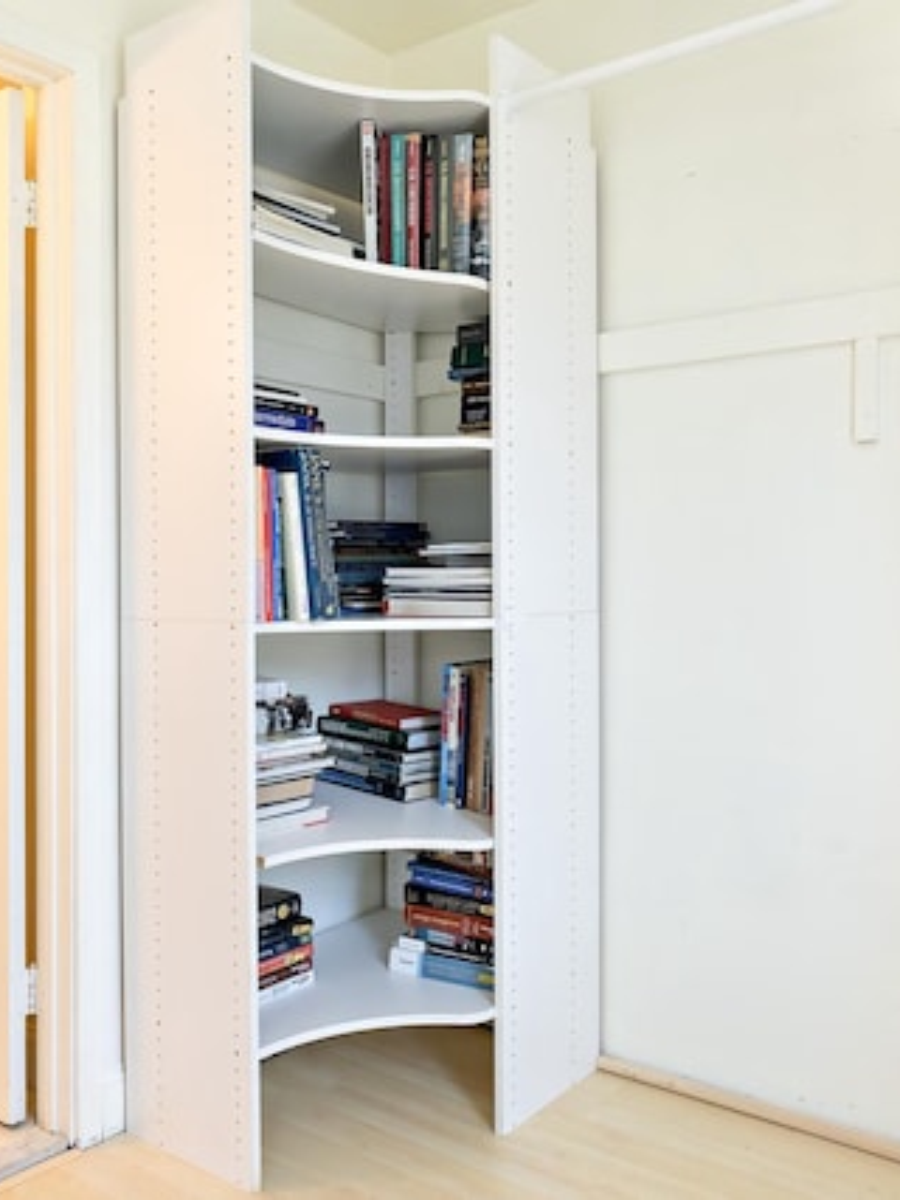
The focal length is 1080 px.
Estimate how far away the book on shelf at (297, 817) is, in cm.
209.8
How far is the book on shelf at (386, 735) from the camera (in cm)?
239.1
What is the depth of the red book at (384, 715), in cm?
244.5
